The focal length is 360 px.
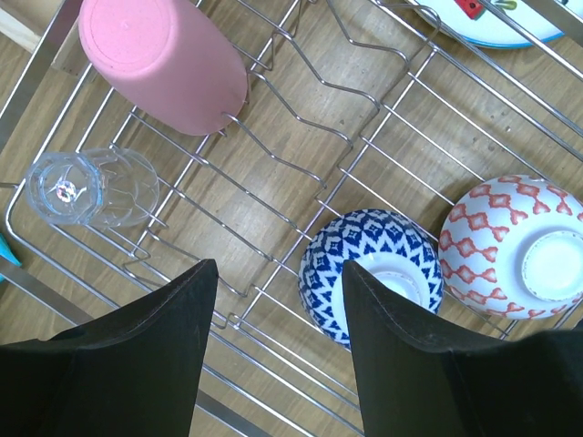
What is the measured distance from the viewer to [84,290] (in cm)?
33.5

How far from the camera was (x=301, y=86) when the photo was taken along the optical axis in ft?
0.99

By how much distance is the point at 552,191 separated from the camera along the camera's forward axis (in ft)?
0.82

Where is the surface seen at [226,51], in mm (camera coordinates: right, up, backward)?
(-44, 111, -230)

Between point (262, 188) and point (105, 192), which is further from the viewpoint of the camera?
point (262, 188)

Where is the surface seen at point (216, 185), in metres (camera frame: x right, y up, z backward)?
(-0.069, 0.033, -0.317)

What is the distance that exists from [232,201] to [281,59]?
128 mm

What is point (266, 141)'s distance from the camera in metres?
0.31

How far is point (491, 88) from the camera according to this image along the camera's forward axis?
0.944 feet

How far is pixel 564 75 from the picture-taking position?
0.967 feet

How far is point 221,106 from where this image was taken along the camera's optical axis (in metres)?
0.25

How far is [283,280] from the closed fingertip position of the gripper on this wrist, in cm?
18.1

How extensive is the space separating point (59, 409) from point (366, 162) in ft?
0.94

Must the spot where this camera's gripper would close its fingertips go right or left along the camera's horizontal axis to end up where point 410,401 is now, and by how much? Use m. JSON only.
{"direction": "right", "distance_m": 0.028}

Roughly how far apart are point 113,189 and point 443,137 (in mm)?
264

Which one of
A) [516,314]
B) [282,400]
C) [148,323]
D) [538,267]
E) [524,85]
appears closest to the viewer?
[148,323]

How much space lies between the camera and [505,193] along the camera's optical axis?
256 mm

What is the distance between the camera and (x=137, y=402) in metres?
0.07

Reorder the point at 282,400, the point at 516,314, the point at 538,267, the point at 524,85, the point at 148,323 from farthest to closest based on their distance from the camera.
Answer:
1. the point at 282,400
2. the point at 524,85
3. the point at 516,314
4. the point at 538,267
5. the point at 148,323

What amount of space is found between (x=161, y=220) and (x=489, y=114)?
296 millimetres

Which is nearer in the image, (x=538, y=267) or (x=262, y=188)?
(x=538, y=267)

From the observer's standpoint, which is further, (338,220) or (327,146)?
(327,146)

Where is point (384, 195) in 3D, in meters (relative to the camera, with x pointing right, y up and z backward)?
(0.080, 0.024, -0.314)

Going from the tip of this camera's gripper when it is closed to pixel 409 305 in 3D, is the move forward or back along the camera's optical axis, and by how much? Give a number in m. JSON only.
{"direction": "back", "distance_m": 0.055}

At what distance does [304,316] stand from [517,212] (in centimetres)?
19.3

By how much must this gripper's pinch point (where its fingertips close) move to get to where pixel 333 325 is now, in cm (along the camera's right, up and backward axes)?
(3.5, -5.6, -10.9)

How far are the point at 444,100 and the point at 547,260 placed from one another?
151mm
